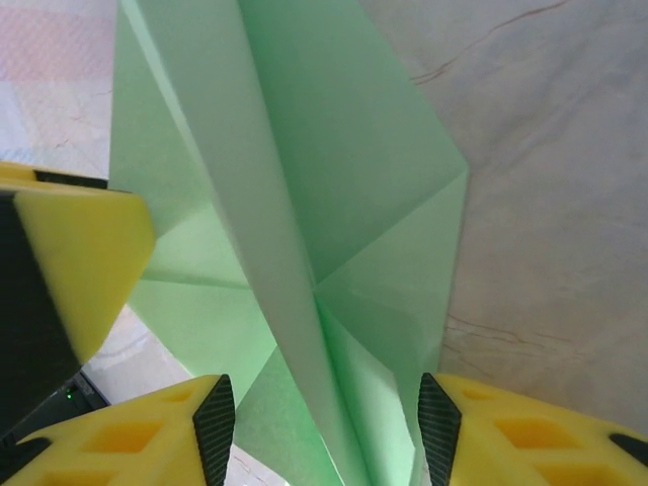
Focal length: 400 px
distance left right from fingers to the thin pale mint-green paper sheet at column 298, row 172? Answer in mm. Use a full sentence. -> Lining my fingers up with the thin pale mint-green paper sheet at column 298, row 172 takes a sideways move of 7 mm to the left.
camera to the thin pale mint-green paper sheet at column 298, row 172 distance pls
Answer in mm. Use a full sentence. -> The camera depth at the thin pale mint-green paper sheet at column 298, row 172 is 104 mm.
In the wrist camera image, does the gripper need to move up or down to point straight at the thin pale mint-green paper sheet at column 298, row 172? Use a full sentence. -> Per the wrist feed, pointing the jaws at the thin pale mint-green paper sheet at column 298, row 172 needs a move up.
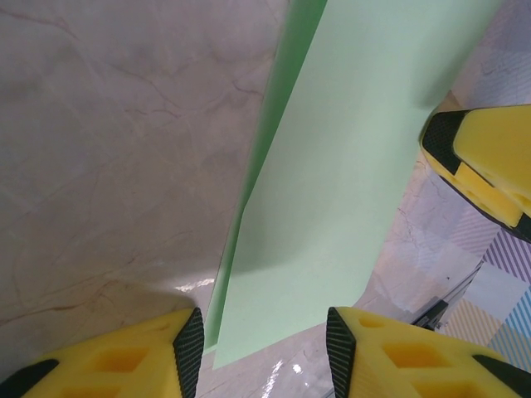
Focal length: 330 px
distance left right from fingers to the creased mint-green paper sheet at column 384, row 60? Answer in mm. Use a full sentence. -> Lining my fingers up with the creased mint-green paper sheet at column 384, row 60 takes a sideways move of 35 mm to the right.
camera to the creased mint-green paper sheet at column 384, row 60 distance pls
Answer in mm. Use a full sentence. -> The camera depth at the creased mint-green paper sheet at column 384, row 60 is 94 mm.
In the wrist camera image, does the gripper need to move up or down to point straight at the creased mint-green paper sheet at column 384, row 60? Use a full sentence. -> Per the wrist feed, pointing the jaws at the creased mint-green paper sheet at column 384, row 60 needs a move up.
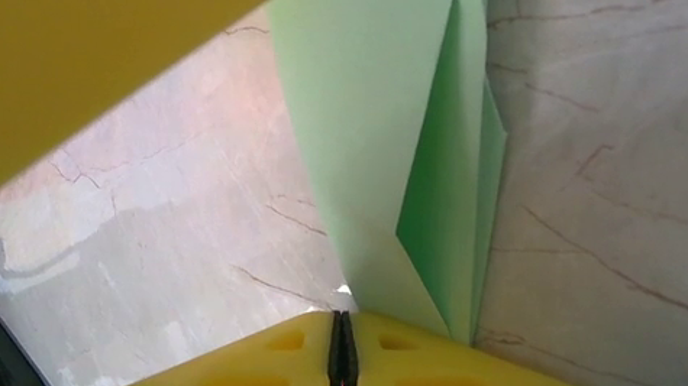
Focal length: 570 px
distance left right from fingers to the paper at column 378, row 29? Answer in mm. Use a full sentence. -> Lining my fingers up with the paper at column 378, row 29 takes a sideways move of 4 mm to the right.
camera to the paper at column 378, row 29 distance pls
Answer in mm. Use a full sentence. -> The camera depth at the paper at column 378, row 29 is 72 mm.
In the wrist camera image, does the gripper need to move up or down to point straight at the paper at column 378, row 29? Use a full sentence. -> Per the wrist feed, pointing the jaws at the paper at column 378, row 29 needs a move up.
